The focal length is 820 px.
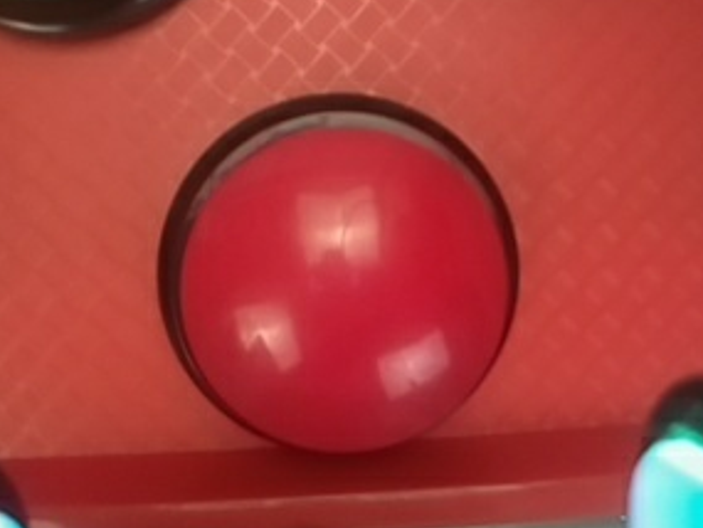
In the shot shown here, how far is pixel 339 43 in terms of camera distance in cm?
20.3

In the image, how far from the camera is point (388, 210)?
169mm

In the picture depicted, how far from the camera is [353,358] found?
171 mm

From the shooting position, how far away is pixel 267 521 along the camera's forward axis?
0.653 feet

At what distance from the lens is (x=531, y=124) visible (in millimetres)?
208

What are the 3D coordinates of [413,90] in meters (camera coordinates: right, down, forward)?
(0.016, -0.044, 0.206)

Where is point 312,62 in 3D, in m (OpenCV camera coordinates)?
(-0.010, -0.050, 0.203)

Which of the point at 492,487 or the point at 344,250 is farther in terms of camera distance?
the point at 492,487

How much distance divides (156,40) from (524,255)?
10.8cm

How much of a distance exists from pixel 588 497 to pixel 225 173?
118mm

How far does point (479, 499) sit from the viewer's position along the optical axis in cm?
20.1

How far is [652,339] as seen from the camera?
0.216 meters

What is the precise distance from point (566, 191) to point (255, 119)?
3.24 inches

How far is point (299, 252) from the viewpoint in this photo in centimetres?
16.8

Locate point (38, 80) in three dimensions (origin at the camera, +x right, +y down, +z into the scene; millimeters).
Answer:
(-79, -46, 200)

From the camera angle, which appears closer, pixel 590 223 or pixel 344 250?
pixel 344 250

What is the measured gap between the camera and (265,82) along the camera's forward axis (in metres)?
0.203

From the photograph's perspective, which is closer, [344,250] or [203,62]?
[344,250]

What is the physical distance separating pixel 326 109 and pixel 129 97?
0.054 meters

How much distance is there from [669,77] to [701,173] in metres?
0.027

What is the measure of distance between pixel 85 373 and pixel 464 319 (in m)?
0.099
